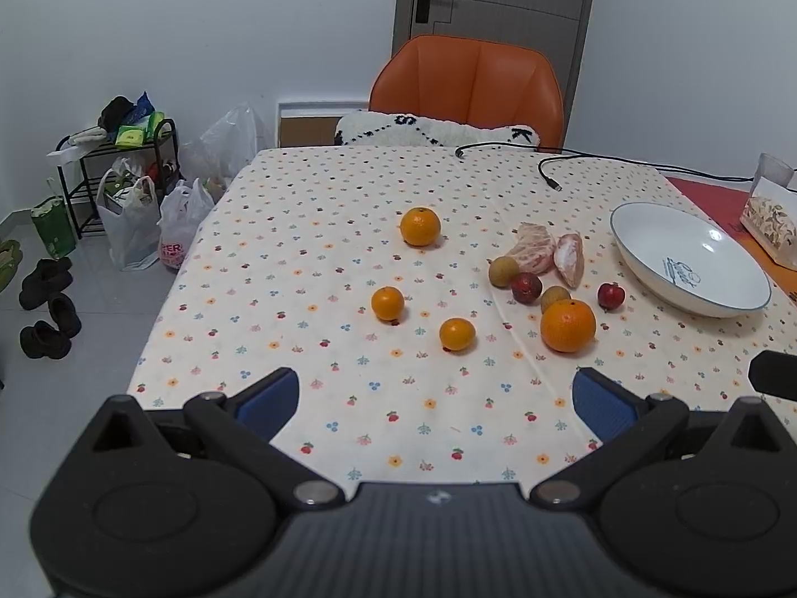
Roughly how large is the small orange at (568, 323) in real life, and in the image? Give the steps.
True span ≈ 4.0 cm
Endpoints: (568, 299), (568, 352)
Span in the image = 352 - 299 = 53 px
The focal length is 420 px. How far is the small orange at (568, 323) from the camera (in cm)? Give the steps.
Depth = focal length × true span / span in the image = 420 × 4.0 / 53 = 31.7 cm
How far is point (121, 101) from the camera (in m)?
1.306
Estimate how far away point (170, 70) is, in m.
1.396
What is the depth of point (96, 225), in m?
1.600
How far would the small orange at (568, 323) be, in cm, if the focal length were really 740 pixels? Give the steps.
Depth = focal length × true span / span in the image = 740 × 4.0 / 53 = 55.8 cm
